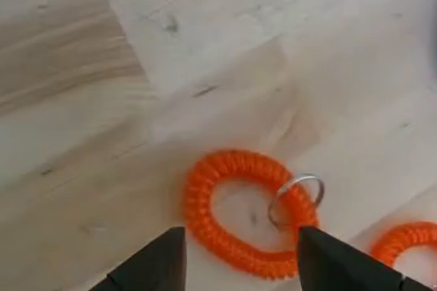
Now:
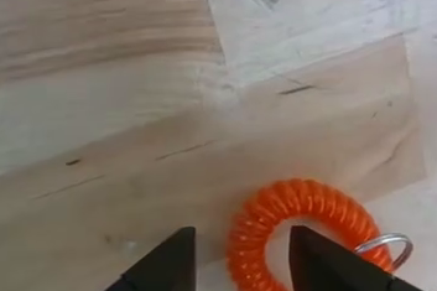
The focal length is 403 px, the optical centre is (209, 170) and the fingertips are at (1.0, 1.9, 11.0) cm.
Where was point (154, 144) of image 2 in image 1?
[107, 148]
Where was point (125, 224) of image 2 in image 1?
[95, 214]
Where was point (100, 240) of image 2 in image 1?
[77, 231]
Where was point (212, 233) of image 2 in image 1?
[167, 206]
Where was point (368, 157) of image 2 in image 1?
[272, 131]
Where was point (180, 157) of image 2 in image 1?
[130, 154]
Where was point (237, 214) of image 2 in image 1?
[184, 186]
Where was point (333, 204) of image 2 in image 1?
[252, 164]
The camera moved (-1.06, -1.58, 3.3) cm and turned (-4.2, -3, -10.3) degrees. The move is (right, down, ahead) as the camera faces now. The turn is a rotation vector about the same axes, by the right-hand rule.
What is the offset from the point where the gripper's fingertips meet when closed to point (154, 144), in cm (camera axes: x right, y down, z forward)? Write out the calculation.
Same point in image 1: (107, 148)
Lens distortion: small
Without the rotation = (107, 148) rotated by (4.2, 3, 10.3) degrees = (137, 103)
Shift in y = 103 − 144 = -41 px
Pixels from centre = 103 − 170 = -67 px
Depth = (focal length × move down − pixels from centre × move ahead) ÷ shift = (403 × (-1.58) − (-67) × 3.3) ÷ (-41) = (-636.74 − (-221.1)) ÷ (-41) = -415.64 ÷ (-41) = 10.1 cm
Right of the camera = (x − centre x) × depth ÷ focal length = (154 − 209) × 10.1 ÷ 403 = -1.4 cm
Down from the camera = (y − centre y) × depth ÷ focal length = (144 − 170) × 10.1 ÷ 403 = -0.7 cm
Offset = (right, down, depth) − fingertips = (-1.4, -0.7, 10.1) − (1.0, 1.9, 11.0) = (-2.4, -2.6, -0.9) cm
Between the fingers? no
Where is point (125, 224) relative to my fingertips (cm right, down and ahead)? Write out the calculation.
Same point in image 1: (95, 214)
Lens distortion: small
Without the rotation = (95, 214) rotated by (4.2, 3, 10.3) degrees = (114, 165)
Shift in y = 165 − 224 = -59 px
Pixels from centre = 165 − 170 = -5 px
Depth = (focal length × move down − pixels from centre × move ahead) ÷ shift = (403 × (-1.58) − (-5) × 3.3) ÷ (-59) = (-636.74 − (-16.5)) ÷ (-59) = -620.24 ÷ (-59) = 10.5 cm
Right of the camera = (x − centre x) × depth ÷ focal length = (125 − 209) × 10.5 ÷ 403 = -2.2 cm
Down from the camera = (y − centre y) × depth ÷ focal length = (224 − 170) × 10.5 ÷ 403 = 1.4 cm
Offset = (right, down, depth) − fingertips = (-2.2, 1.4, 10.5) − (1.0, 1.9, 11.0) = (-3.2, -0.5, -0.5) cm
Between the fingers? maybe
